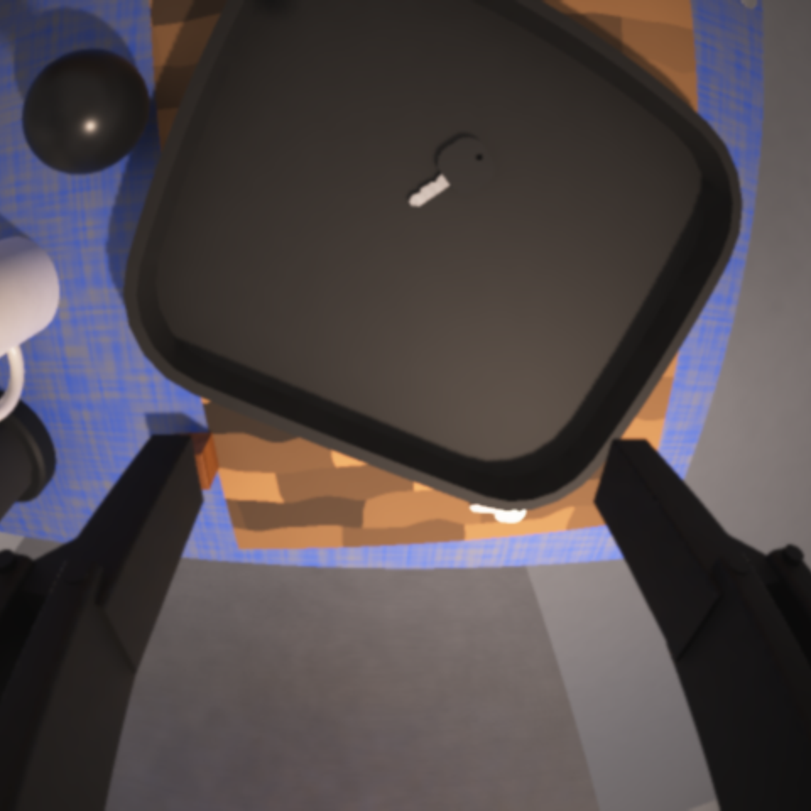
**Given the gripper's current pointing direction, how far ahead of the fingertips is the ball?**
about 11.9 cm

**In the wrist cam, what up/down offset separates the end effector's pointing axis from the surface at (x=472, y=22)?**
14.5 cm up

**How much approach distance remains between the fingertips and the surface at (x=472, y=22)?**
about 18.0 cm

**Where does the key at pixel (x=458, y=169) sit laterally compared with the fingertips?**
3.9 cm right

